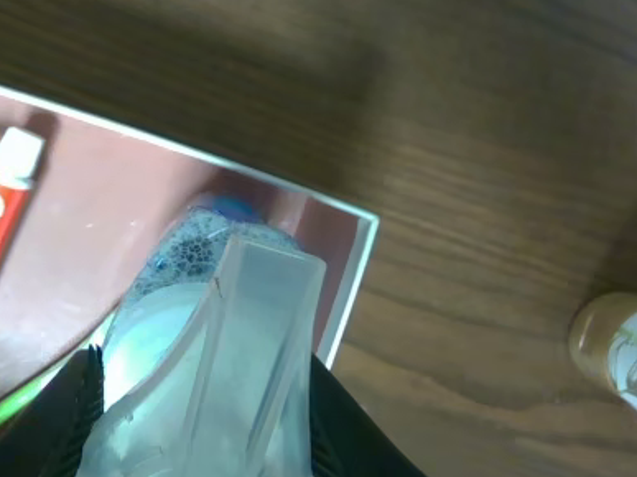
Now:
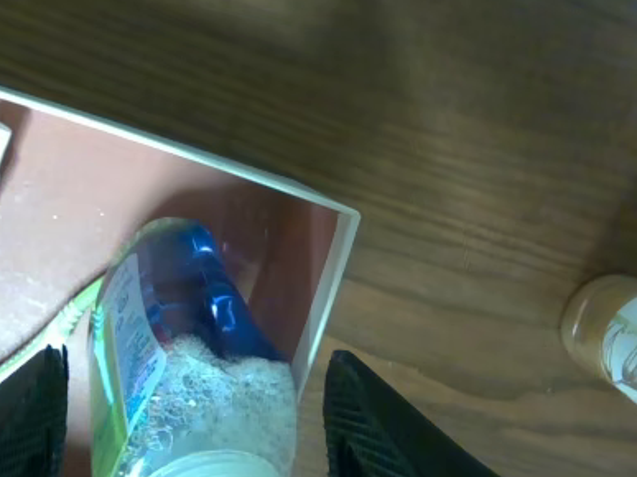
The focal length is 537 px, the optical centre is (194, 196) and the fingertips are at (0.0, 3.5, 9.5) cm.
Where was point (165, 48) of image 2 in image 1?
[198, 71]
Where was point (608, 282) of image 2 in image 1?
[612, 298]
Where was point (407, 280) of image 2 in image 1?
[422, 293]
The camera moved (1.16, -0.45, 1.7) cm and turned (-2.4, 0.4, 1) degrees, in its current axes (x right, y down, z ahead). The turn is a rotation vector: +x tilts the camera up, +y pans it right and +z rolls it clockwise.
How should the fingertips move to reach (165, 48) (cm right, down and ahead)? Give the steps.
Match in image 1: (198, 71)
Lens distortion: small
Corrected for the turn = (198, 71) rotated by (2.4, -0.4, -1) degrees = (192, 47)
Shift in x = 192 - 165 = 27 px
Pixels from centre = 192 - 194 = -2 px
Depth = (focal length * move right - pixels from centre * move ahead) / shift = (537 * 1.16 - (-2) * 1.7) / 27 = (622.92 - (-3.4)) / 27 = 626.32 / 27 = 23.2 cm
Right of the camera = (x - centre x) * depth / focal length = (165 - 194) * 23.2 / 537 = -1.3 cm
Down from the camera = (y - centre y) * depth / focal length = (48 - 196) * 23.2 / 537 = -6.4 cm
From the fingertips = (right, down, depth) - fingertips = (-1.3, -6.4, 23.2) - (0.0, 3.5, 9.5) = (-1.3, -9.9, 13.7) cm
Between the fingers? no
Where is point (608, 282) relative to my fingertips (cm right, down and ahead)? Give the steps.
Match in image 1: (612, 298)
Lens distortion: small
Corrected for the turn = (612, 298) rotated by (2.4, -0.4, -1) degrees = (605, 267)
Shift in y = 267 - 282 = -15 px
Pixels from centre = 267 - 196 = 71 px
Depth = (focal length * move down - pixels from centre * move ahead) / shift = (537 * (-0.45) - 71 * 1.7) / (-15) = (-241.65 - 120.7) / (-15) = -362.35 / (-15) = 24.2 cm
Right of the camera ~ 18.9 cm
Down from the camera ~ 3.9 cm
From the fingertips = (right, down, depth) - fingertips = (18.9, 3.9, 24.2) - (0.0, 3.5, 9.5) = (18.9, 0.4, 14.7) cm
Between the fingers? no
